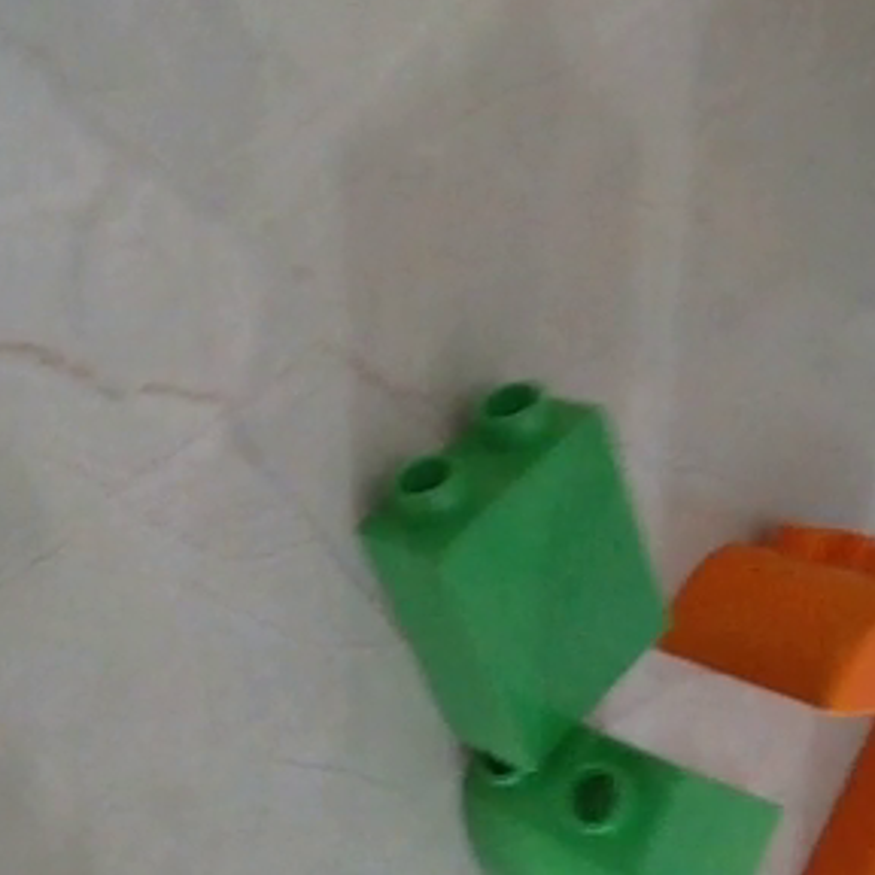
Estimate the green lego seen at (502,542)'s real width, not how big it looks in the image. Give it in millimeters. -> The green lego seen at (502,542): about 34 millimeters.
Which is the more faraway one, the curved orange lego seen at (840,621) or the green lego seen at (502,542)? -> The curved orange lego lies farther out.
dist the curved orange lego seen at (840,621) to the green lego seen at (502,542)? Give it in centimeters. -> About 6.3 centimeters apart.
